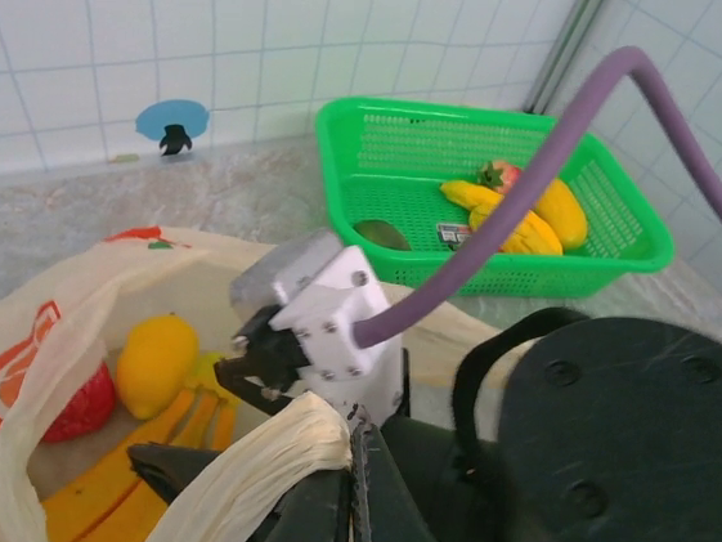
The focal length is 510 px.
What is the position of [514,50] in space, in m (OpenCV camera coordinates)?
(0.244, -0.352, 0.816)

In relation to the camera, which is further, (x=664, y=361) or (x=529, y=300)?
(x=529, y=300)

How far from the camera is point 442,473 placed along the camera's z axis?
17.0 cm

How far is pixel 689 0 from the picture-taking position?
27.27 inches

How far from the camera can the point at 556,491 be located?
9.5cm

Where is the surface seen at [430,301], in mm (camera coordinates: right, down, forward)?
(17, 8, 126)

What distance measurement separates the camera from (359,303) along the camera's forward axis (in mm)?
145

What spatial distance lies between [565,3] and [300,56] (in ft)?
1.462

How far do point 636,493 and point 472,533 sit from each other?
79 mm

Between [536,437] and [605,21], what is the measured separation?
880 mm

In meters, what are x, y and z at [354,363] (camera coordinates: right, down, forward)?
(-0.002, 0.025, 0.137)

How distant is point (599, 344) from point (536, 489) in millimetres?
37

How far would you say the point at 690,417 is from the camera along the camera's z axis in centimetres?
9.9

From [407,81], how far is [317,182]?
239 millimetres

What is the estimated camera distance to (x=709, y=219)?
2.397ft

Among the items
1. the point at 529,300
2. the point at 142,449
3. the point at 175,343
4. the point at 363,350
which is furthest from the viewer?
the point at 529,300

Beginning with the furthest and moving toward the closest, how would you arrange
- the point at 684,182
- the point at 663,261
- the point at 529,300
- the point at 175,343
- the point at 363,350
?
1. the point at 684,182
2. the point at 529,300
3. the point at 663,261
4. the point at 175,343
5. the point at 363,350

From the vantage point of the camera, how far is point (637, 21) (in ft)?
2.475

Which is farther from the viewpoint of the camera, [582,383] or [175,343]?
[175,343]

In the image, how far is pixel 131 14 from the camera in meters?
0.514

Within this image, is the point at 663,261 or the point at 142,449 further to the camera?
the point at 663,261

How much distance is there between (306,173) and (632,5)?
549 millimetres

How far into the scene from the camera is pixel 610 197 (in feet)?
2.033
